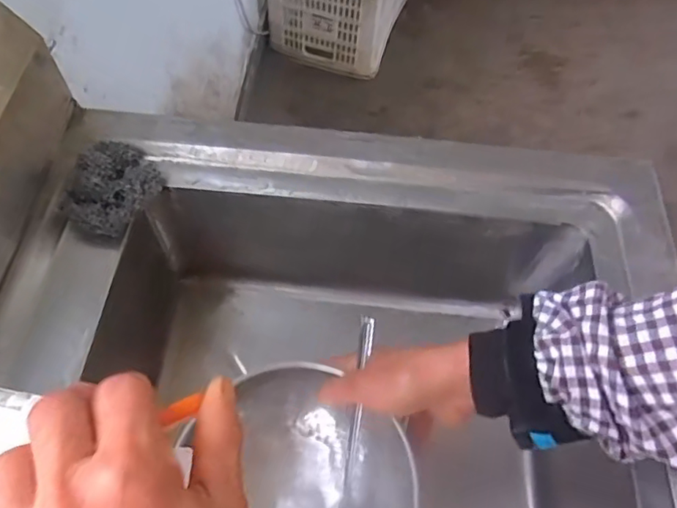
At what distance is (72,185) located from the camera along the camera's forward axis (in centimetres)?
48.7

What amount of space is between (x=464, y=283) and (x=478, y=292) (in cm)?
2.4

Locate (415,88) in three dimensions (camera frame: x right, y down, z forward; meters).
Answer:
(0.230, -0.494, 1.618)

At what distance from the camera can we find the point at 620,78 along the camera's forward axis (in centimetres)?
164.2

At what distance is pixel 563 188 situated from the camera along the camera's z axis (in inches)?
20.40

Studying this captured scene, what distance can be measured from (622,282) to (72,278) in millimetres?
469

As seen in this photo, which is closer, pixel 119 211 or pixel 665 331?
pixel 665 331

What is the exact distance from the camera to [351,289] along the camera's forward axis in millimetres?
667

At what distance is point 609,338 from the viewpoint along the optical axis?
13.23 inches

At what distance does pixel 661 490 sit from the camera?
1.347ft

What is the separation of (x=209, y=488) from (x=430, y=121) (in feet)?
4.720

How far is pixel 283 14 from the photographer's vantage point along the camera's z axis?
1.492 metres

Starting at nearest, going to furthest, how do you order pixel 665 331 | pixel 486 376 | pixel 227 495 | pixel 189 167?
pixel 227 495 < pixel 665 331 < pixel 486 376 < pixel 189 167

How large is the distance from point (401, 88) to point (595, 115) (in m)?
0.554

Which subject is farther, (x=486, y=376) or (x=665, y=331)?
(x=486, y=376)

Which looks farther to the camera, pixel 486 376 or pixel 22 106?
pixel 22 106

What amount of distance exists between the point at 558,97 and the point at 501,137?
235 millimetres

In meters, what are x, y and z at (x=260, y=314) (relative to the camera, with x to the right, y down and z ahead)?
(-0.093, 0.070, 0.663)

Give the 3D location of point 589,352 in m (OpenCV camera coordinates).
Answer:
(0.150, 0.058, 0.343)

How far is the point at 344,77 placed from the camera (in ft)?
5.197

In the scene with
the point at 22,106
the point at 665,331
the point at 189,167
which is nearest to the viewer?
the point at 665,331

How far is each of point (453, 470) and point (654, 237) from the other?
30.3 cm

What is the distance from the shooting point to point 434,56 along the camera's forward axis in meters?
1.675
